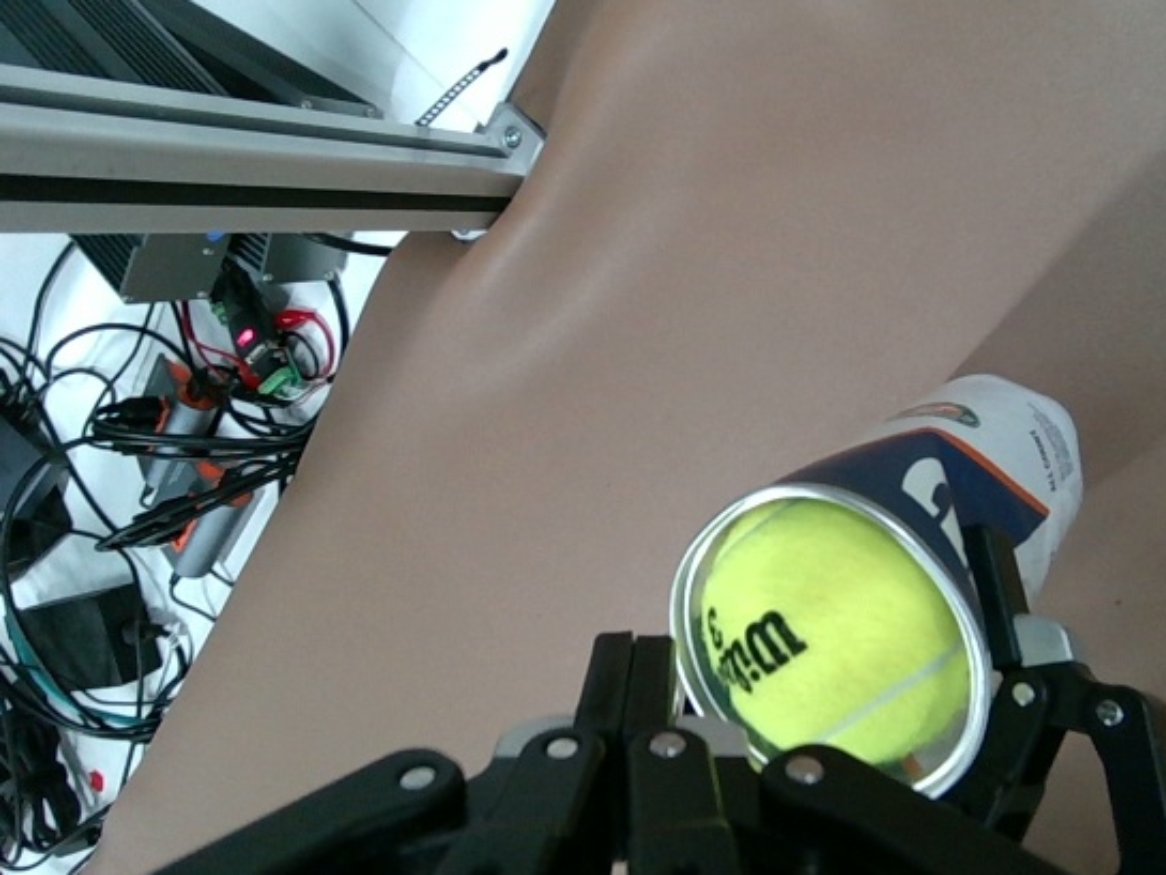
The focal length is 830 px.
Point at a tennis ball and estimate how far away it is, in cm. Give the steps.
Location: (835, 640)
Endpoints: (764, 506), (891, 760)
Size in the image = √((891 − 764)² + (760 − 506)²) = 284 px
Physical size ≈ 5.9 cm
Depth = focal length × physical size / size in the image = 830 × 5.9 / 284 = 17.2 cm
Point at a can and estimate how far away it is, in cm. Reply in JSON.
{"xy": [980, 450], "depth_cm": 23.3}
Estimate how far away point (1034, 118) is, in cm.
33.2
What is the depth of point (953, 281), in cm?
35.6
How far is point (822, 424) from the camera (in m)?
0.392
